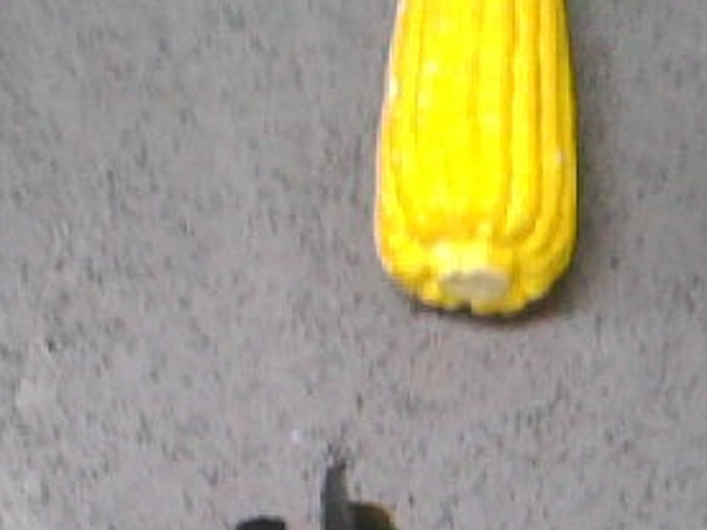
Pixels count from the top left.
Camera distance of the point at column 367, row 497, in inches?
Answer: 11.9
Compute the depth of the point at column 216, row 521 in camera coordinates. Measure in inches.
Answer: 11.8
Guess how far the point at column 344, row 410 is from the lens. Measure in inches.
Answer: 12.5
